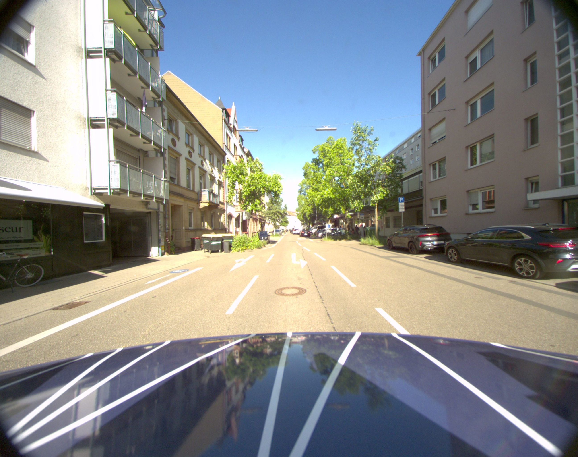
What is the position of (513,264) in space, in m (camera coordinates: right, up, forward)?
(6.69, -1.00, 6.08)

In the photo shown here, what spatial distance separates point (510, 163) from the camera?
10.1 metres

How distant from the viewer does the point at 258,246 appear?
17.2 meters

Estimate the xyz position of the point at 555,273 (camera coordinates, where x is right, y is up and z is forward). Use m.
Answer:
(6.72, -1.08, 5.14)

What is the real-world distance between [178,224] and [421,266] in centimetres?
1546

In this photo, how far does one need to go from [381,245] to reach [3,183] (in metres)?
19.2

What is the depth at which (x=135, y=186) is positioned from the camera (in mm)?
8991

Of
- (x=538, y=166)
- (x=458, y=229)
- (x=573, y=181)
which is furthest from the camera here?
(x=458, y=229)

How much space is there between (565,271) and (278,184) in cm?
1421

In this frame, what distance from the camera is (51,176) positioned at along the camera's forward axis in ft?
22.9

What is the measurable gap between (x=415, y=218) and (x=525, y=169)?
1701 cm

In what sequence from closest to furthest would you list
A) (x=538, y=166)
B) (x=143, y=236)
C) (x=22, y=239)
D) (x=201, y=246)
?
1. (x=22, y=239)
2. (x=538, y=166)
3. (x=143, y=236)
4. (x=201, y=246)

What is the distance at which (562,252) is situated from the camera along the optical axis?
5098 millimetres

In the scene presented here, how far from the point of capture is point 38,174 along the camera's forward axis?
260 inches

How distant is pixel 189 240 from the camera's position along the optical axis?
53.1 feet

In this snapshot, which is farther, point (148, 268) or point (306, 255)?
point (306, 255)

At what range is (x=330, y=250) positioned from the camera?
1485 cm

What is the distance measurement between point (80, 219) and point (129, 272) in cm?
269

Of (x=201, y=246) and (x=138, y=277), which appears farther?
(x=201, y=246)

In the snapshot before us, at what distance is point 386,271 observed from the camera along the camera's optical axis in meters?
7.71

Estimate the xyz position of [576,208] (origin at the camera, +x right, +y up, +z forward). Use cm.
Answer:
(1182, 90, 838)

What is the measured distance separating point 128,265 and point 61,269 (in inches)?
115

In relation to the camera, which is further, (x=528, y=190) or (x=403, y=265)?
(x=528, y=190)
